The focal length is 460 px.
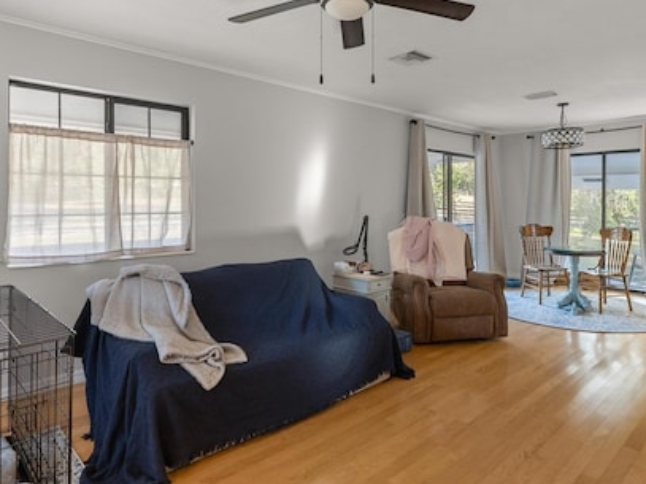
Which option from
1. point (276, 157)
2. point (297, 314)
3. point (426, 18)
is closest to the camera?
point (426, 18)

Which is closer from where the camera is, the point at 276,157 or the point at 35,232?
the point at 35,232

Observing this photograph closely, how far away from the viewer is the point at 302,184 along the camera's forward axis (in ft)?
15.2

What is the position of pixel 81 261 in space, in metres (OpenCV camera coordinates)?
(-1.69, 0.12, 3.40)

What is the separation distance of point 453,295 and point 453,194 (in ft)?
9.35

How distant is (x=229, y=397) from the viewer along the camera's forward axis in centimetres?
255

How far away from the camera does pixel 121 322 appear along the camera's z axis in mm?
2703

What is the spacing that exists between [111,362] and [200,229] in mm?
1586

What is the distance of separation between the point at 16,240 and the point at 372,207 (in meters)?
3.39

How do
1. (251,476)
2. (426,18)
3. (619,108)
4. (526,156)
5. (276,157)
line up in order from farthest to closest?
(526,156) > (619,108) > (276,157) > (426,18) > (251,476)

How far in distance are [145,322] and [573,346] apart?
3551mm

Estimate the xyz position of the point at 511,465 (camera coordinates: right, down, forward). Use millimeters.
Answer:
(944, 1103, 2318)

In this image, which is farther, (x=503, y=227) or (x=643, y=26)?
(x=503, y=227)

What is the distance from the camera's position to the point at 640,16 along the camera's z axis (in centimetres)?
266

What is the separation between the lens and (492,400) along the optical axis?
120 inches

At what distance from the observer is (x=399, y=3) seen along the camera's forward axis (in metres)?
1.98

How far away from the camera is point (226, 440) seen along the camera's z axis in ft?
8.34

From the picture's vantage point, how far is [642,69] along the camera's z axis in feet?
12.3

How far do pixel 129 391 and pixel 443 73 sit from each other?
11.3 feet

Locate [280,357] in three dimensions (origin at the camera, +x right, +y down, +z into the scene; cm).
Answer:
(-24, 67, 280)

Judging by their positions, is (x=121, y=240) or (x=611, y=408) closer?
(x=611, y=408)

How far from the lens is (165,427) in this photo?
234cm

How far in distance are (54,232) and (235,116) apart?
169 centimetres
